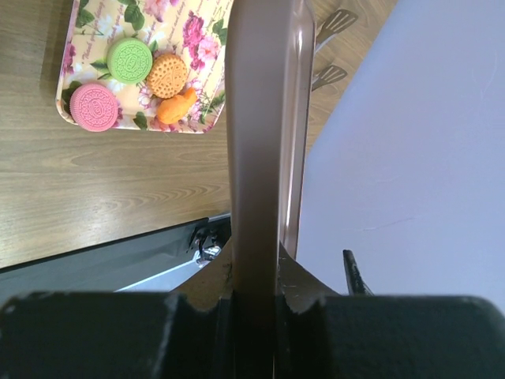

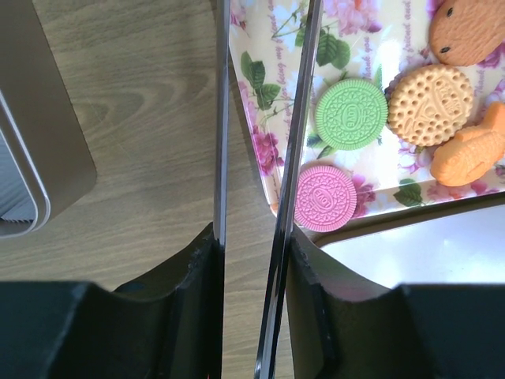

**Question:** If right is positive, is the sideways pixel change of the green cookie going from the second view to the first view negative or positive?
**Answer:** Negative

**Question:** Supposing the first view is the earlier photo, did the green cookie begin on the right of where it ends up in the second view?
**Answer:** No

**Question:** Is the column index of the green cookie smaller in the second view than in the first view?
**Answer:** No

